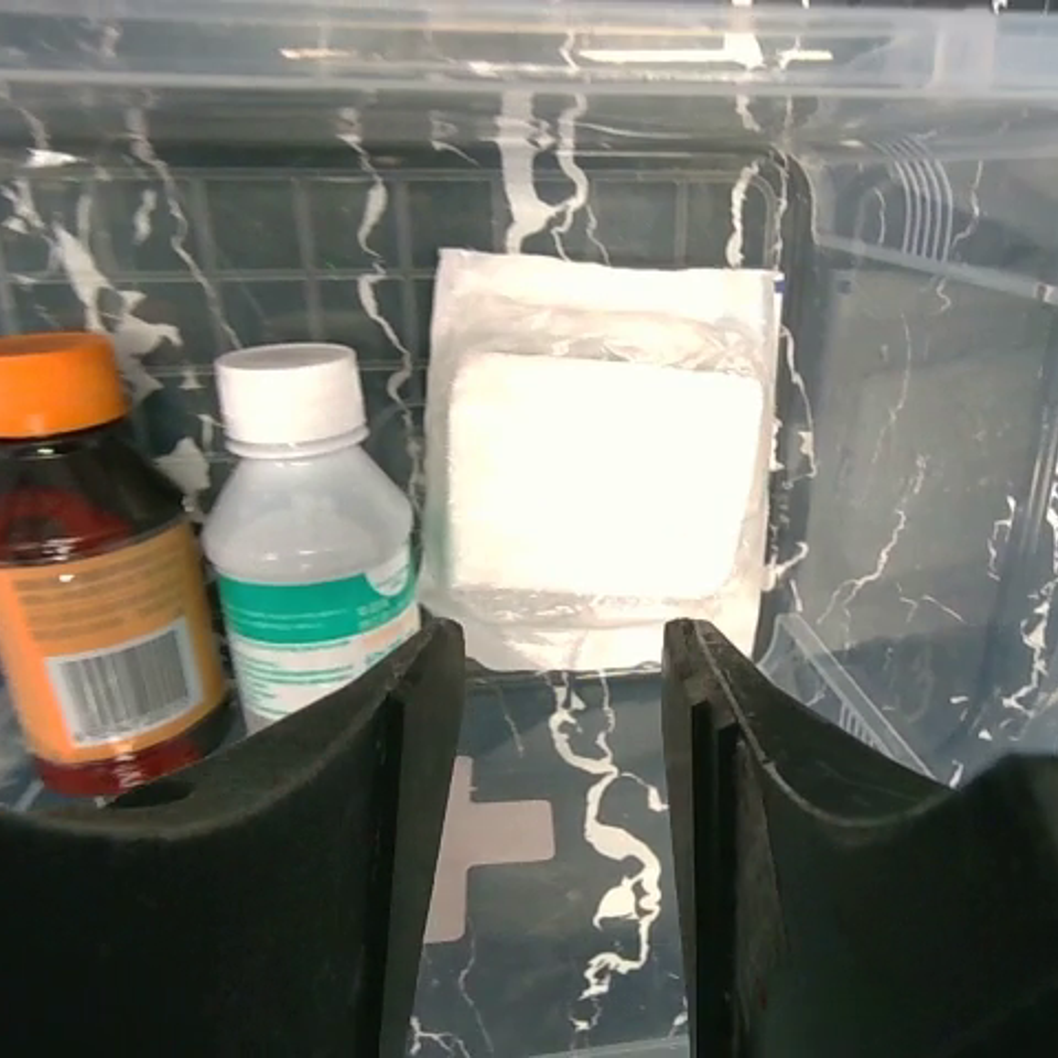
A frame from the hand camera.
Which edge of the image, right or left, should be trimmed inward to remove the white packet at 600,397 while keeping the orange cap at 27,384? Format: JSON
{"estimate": "right"}

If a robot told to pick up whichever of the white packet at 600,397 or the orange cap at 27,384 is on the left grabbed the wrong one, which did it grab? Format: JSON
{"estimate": "the white packet"}

